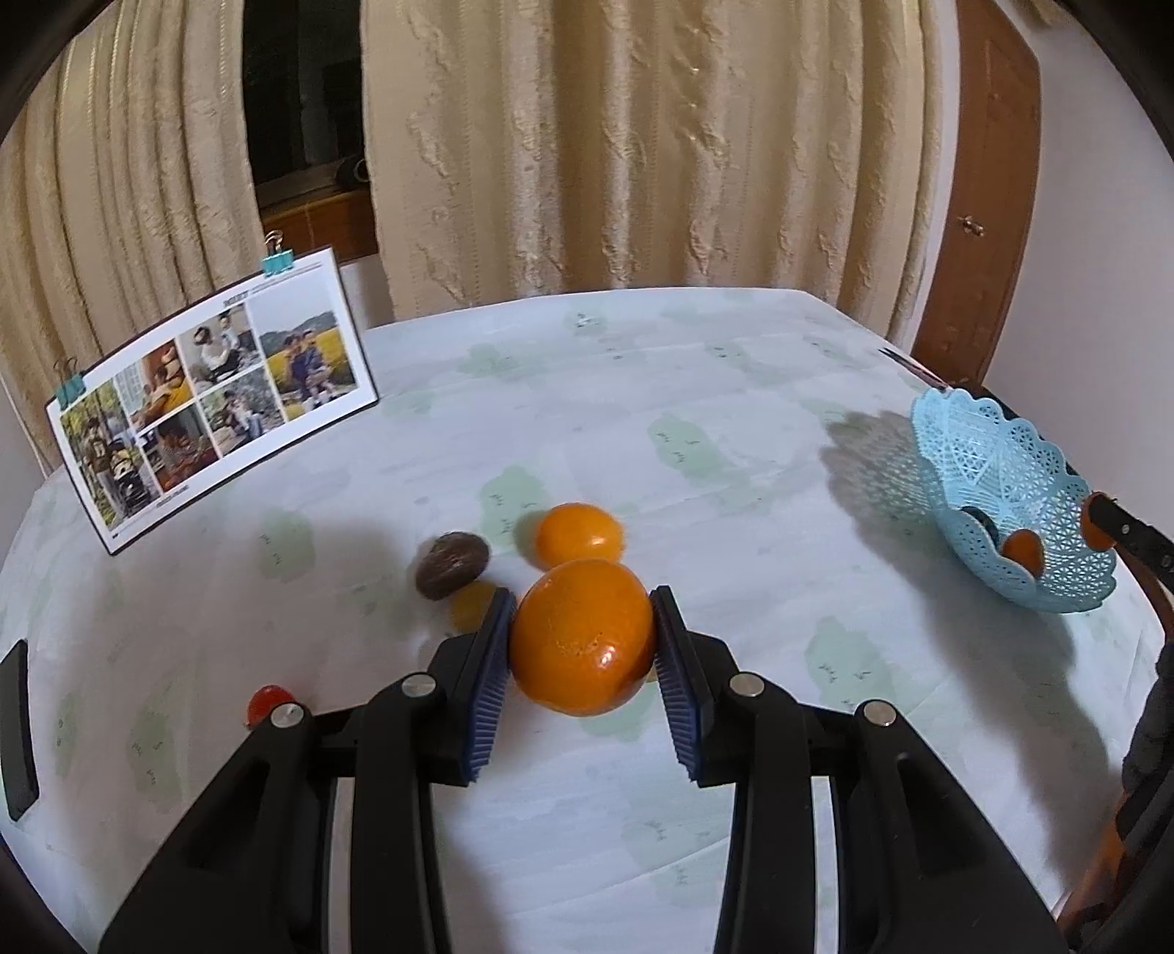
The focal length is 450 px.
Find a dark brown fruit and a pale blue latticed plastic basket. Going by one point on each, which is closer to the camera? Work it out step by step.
Dark brown fruit: at (458, 558), depth ≈ 20.0 cm
Pale blue latticed plastic basket: at (963, 452), depth ≈ 27.5 cm
Comparison: 20.0 < 27.5
Closer: dark brown fruit
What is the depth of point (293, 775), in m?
0.05
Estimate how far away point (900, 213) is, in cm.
67.6
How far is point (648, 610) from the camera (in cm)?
10.4
